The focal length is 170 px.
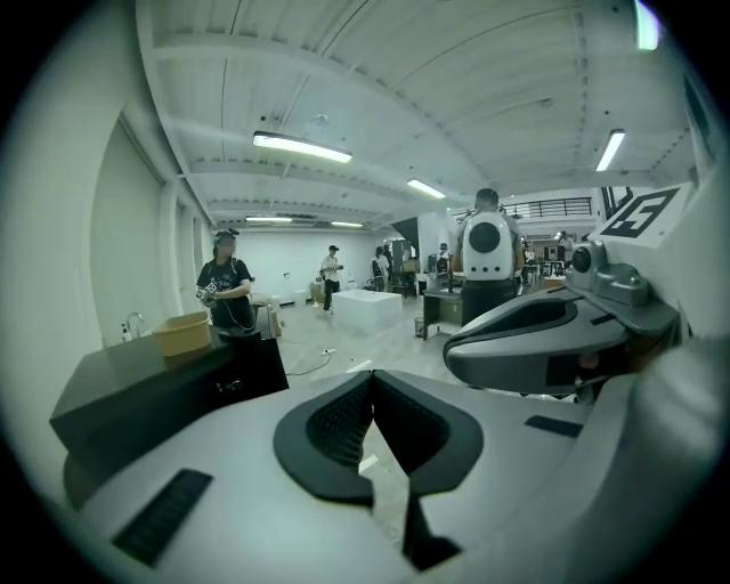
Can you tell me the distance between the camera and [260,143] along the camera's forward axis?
4.003 ft

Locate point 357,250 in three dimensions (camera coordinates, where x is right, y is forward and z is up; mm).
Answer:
(-333, 5358, 1238)

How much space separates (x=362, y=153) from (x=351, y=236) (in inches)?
124.16

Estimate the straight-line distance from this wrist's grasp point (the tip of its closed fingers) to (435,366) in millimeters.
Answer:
1931

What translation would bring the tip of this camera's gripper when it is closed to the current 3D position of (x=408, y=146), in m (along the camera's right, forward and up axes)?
(0.555, 1.842, 2.033)

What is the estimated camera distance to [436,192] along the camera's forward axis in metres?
2.877

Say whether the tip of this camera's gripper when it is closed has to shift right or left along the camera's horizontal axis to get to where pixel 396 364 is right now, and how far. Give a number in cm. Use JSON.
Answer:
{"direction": "right", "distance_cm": 31.1}

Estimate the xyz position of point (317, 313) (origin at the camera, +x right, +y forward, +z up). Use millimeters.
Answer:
(-1251, 4159, -587)

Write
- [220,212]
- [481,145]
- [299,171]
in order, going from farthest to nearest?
[220,212]
[299,171]
[481,145]

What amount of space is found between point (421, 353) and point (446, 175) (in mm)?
3110

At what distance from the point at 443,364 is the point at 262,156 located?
3.515 m

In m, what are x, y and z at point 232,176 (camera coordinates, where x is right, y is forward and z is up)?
(-2.153, 2.016, 1.798)

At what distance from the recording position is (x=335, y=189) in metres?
3.251

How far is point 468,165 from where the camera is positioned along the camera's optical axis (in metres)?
2.062

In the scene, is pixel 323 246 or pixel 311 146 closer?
pixel 311 146

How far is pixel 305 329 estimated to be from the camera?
3.123 meters

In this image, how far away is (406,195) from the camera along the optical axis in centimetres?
378.1

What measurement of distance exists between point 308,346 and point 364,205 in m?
3.671

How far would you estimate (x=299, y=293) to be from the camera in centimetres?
493.6

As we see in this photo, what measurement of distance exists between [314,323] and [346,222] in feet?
9.811

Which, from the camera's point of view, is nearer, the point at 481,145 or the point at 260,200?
the point at 481,145

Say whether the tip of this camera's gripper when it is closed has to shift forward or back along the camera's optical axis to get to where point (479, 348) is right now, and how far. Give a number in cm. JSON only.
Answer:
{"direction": "back", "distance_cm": 2.7}

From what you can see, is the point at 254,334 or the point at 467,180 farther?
the point at 467,180

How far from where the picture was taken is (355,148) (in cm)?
198.5

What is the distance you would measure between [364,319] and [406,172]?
2718 millimetres

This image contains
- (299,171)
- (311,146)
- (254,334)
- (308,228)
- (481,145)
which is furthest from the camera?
(308,228)

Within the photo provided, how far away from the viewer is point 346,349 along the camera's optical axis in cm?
227.4
